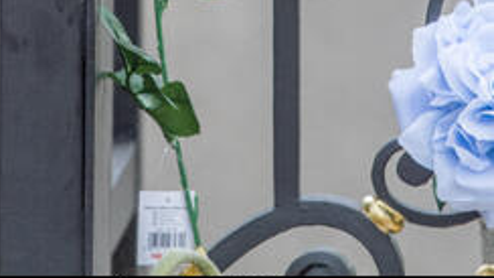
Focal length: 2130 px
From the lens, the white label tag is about 163 cm away.
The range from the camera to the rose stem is 151 cm.
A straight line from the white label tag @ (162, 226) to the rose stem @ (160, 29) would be 20 cm long.
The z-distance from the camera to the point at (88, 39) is 148 cm.
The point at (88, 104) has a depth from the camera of 149 cm.
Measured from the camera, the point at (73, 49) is 148 cm away.
